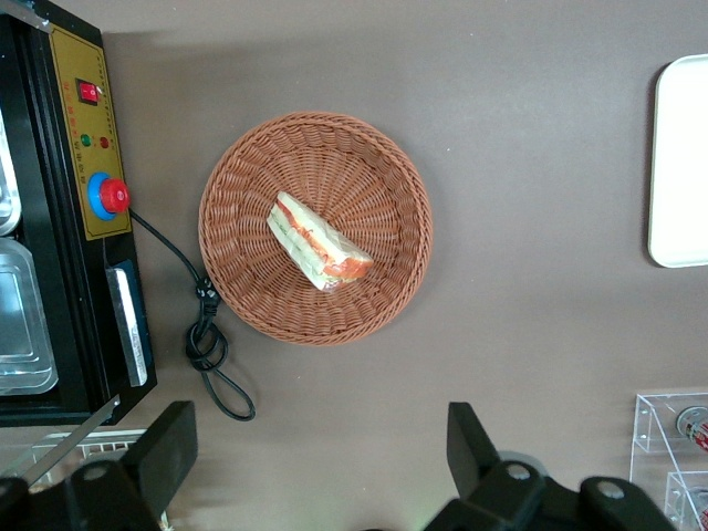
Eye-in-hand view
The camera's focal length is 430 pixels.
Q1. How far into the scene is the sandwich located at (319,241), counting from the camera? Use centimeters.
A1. ~48.8 centimeters

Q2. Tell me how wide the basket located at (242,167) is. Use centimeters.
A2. ~29.1 centimeters

